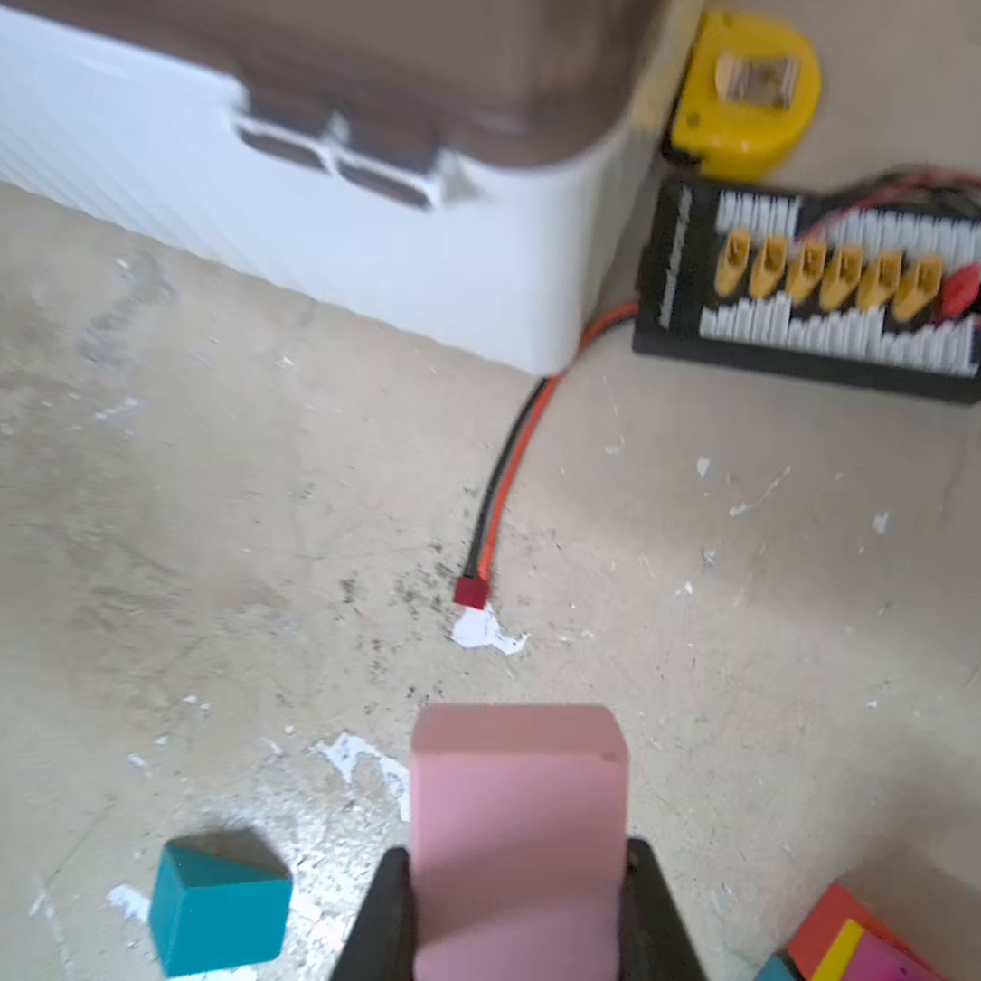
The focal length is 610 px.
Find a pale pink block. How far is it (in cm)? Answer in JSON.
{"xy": [516, 770], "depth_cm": 8.1}
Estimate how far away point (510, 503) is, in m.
0.259
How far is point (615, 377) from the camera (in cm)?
26.2
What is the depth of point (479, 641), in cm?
25.3
